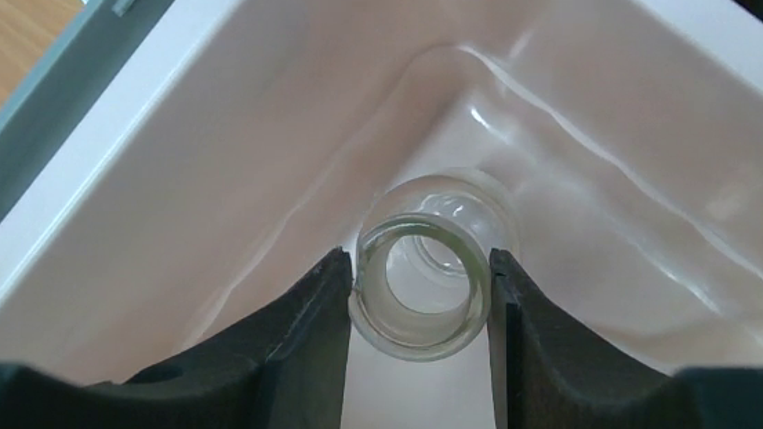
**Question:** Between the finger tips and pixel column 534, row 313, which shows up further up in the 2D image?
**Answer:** The finger tips

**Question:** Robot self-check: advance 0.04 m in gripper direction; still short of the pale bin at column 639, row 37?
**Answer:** No

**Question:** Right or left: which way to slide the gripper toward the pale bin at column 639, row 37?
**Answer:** Right

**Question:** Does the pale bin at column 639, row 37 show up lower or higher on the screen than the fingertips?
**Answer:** Higher

